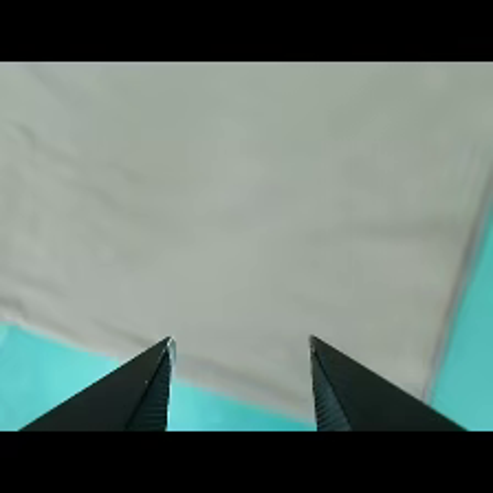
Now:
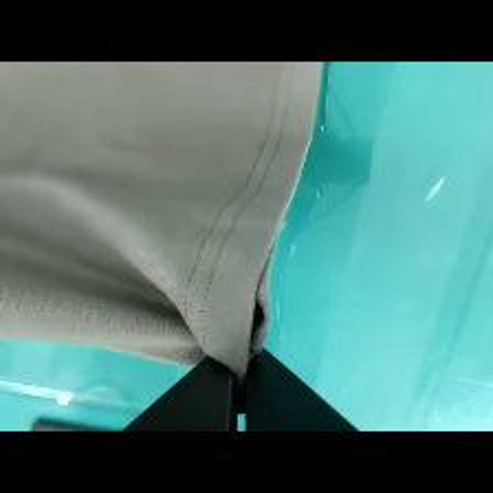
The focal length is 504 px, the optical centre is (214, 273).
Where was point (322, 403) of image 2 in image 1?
on the gripper
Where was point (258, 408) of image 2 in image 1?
on the gripper
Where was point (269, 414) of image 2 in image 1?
on the gripper
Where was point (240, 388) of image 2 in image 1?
on the gripper
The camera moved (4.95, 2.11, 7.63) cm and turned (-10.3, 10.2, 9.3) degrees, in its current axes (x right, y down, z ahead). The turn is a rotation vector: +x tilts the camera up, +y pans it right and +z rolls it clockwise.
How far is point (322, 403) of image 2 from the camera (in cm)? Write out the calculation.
In image 1: it moves with the camera, so can't triangulate
Depth by eye ≈ 12.0 cm
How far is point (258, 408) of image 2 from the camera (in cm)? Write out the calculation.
In image 1: it moves with the camera, so can't triangulate
Depth by eye ≈ 12.2 cm
